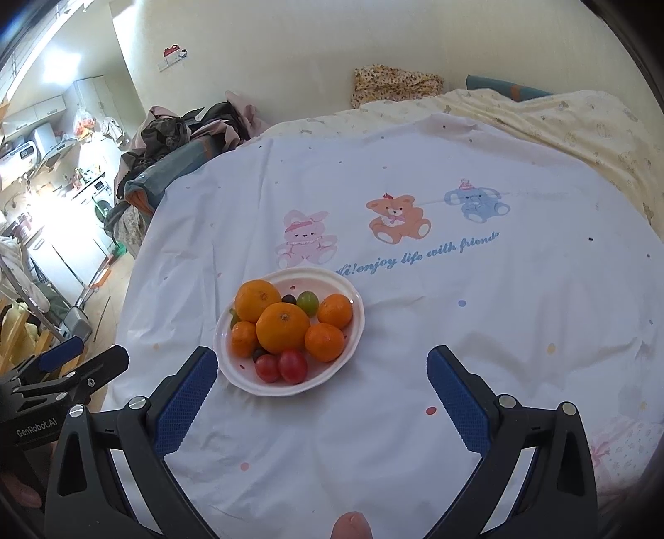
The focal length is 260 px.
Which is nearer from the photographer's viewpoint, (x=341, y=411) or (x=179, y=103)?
(x=341, y=411)

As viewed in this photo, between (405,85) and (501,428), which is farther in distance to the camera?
(405,85)

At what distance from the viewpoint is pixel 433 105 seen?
0.898m

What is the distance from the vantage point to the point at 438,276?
12.30 inches

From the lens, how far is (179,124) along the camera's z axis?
0.703m

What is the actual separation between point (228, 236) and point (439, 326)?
418mm

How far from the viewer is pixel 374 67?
3.738 ft

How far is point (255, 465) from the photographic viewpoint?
0.651ft

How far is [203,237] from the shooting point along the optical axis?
1.663 feet

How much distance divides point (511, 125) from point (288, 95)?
1.271 meters

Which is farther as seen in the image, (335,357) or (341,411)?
(335,357)

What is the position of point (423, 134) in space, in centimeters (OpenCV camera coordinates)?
(31.9, -44.6, 67.2)

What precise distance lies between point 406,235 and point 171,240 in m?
0.478

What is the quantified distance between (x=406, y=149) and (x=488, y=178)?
255mm

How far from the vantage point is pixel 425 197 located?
0.438 meters

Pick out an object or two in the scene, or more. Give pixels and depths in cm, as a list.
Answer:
- green grape [308,302]: 32.6 cm

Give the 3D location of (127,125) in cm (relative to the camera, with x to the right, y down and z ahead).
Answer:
(-231.8, -178.9, 198.7)

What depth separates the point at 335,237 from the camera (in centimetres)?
42.5
